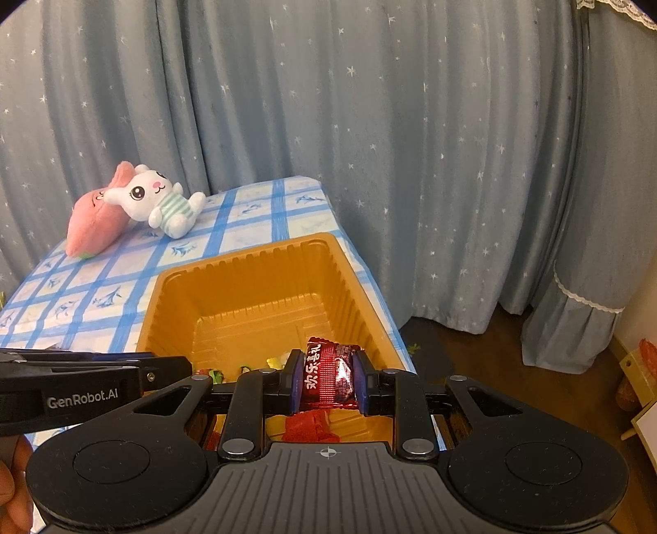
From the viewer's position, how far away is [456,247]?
102.0 centimetres

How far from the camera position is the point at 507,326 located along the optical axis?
1208 millimetres

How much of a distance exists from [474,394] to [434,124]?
0.90 meters

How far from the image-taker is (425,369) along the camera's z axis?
43.65 inches

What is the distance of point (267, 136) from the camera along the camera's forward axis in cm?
71.1

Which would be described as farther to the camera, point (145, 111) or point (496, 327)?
point (496, 327)

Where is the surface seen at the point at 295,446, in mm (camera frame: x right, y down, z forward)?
(-7, 34, 58)

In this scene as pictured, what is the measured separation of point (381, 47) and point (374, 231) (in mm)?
519

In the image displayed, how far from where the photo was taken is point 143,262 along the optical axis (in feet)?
1.56

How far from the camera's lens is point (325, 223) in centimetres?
50.3

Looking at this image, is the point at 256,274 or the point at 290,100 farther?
the point at 290,100

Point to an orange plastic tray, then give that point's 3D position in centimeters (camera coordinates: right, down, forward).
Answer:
(172, 304), at (-17.1, 2.1, 31.2)

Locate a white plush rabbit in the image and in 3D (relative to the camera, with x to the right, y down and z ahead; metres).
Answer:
(160, 201), at (-0.302, -0.151, 0.486)

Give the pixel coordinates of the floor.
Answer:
[492,349]

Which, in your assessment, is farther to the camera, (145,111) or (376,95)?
(376,95)

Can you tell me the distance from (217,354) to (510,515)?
1.022ft

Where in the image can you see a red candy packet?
[328, 376]

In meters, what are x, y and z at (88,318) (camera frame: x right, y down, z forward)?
(-0.368, 0.051, 0.370)

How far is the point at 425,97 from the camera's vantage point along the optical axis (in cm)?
72.4

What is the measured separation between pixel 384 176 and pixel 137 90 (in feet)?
2.19

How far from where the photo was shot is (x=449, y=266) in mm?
1077
